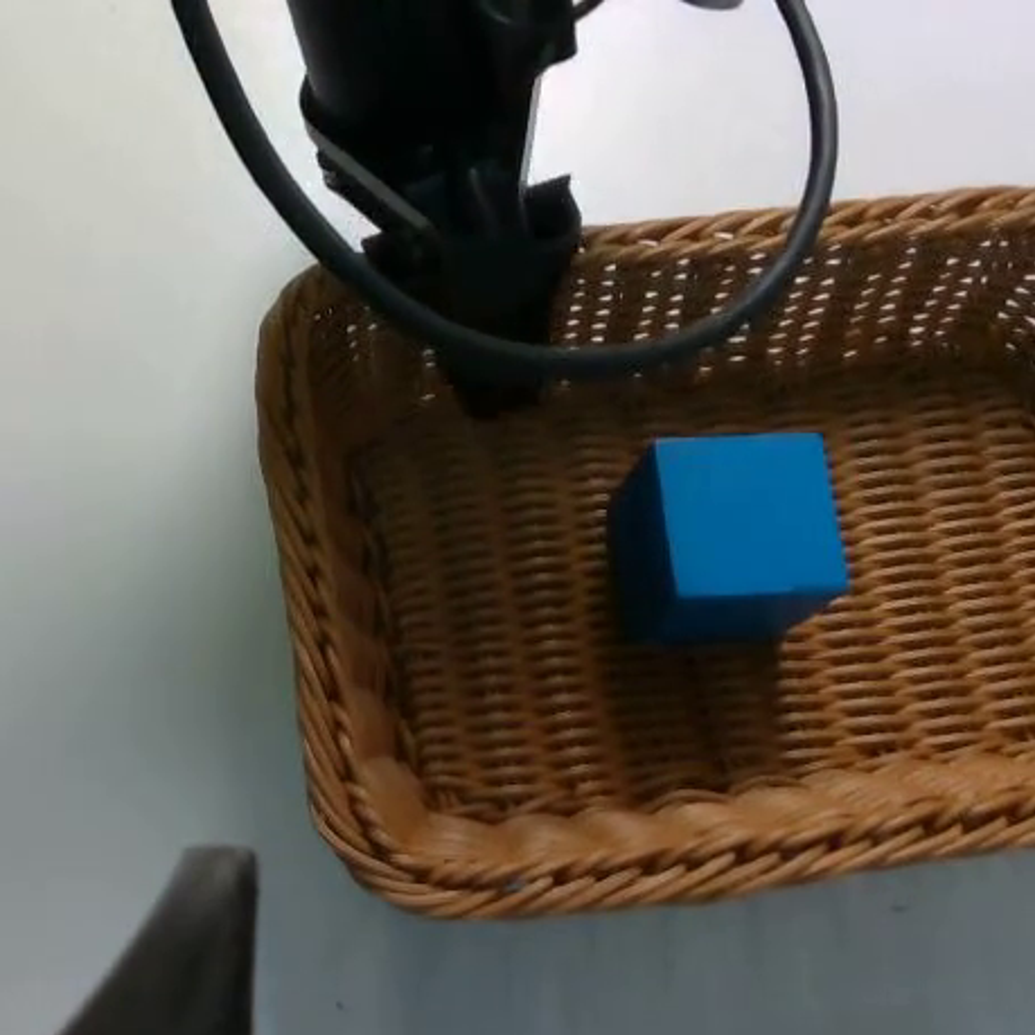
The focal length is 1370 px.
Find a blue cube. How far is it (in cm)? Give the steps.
Pixel: (729, 540)
Edge pixels: (612, 547), (839, 526)
Apparent size = √((839 − 612)² + (547 − 526)²) = 228 px
Actual size ≈ 6.8 cm
Depth = focal length × actual size ÷ apparent size = 1370 × 6.8 ÷ 228 = 40.9 cm
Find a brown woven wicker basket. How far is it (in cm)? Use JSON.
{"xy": [499, 867], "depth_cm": 35.4}
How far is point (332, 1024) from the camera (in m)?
0.406
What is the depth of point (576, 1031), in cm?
41.1
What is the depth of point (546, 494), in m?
0.451
